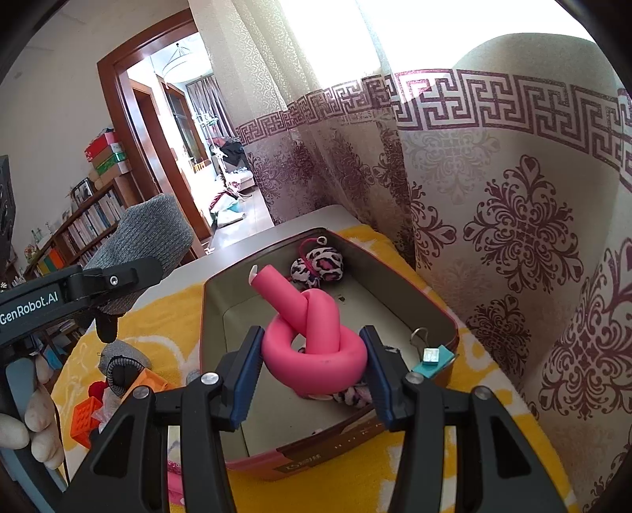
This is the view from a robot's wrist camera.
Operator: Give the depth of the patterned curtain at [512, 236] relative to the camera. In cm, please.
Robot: ~17.5 cm
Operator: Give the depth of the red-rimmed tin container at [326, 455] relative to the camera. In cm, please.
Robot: ~12.5 cm
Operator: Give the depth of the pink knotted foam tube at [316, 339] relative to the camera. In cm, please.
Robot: ~10.3 cm
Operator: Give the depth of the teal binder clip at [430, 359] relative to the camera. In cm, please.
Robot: ~11.6 cm
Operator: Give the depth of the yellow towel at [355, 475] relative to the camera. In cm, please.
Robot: ~11.8 cm
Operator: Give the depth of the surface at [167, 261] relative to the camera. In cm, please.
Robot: ~13.7 cm
